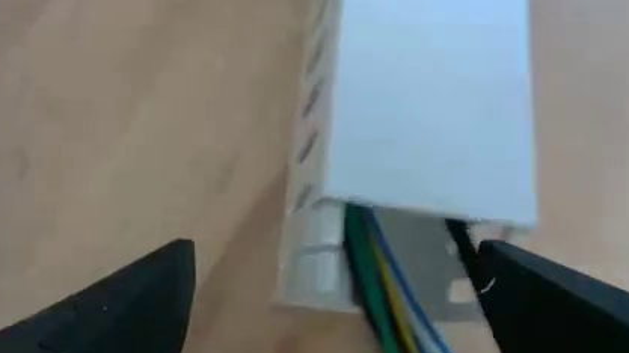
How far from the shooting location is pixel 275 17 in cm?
16.9

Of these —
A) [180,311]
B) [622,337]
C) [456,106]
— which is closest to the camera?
[622,337]

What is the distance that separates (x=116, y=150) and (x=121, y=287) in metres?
0.07

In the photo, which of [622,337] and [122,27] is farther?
[122,27]

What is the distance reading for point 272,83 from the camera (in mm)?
161

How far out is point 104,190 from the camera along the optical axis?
13.7 centimetres

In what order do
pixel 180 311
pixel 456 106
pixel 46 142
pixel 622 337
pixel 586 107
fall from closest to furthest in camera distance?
pixel 622 337 → pixel 180 311 → pixel 456 106 → pixel 46 142 → pixel 586 107

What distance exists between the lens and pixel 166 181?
142 mm

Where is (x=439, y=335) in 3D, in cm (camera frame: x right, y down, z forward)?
(3.7, 4.8, 14.8)

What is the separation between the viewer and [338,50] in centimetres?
11.3

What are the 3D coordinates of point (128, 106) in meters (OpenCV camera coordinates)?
(-0.057, -0.021, 0.146)

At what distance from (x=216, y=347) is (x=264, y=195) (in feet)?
0.15

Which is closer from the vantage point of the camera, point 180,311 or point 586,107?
point 180,311

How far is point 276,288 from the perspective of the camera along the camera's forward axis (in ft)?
0.46

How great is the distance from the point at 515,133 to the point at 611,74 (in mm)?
108

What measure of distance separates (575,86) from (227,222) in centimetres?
14.2

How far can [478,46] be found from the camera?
0.405ft

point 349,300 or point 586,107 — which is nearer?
point 349,300

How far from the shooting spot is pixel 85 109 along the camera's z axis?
0.467 feet

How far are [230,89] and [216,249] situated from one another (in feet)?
0.17

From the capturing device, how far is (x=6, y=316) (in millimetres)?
121

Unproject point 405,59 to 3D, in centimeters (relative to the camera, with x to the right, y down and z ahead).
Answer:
(2.1, -2.7, 11.6)

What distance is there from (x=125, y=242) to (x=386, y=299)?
0.08 metres
